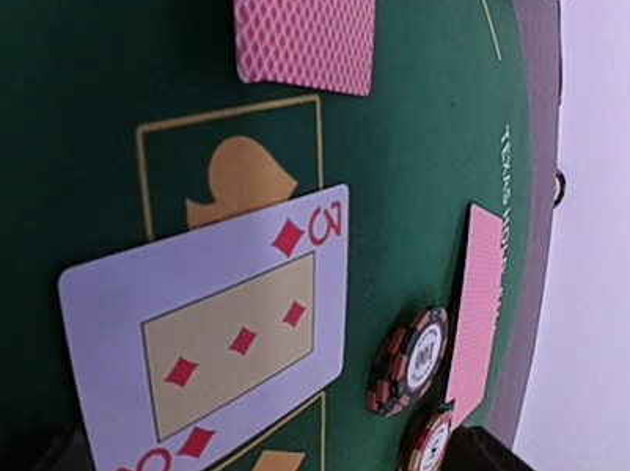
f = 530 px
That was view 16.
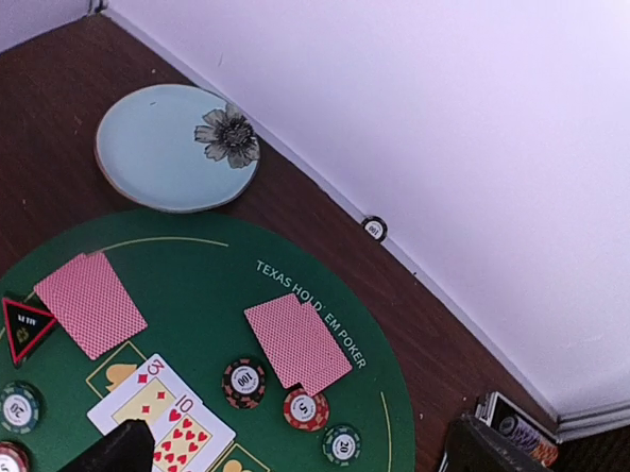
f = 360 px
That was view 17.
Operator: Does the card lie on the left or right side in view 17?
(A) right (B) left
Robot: B
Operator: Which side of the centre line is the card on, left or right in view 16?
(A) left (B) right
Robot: A
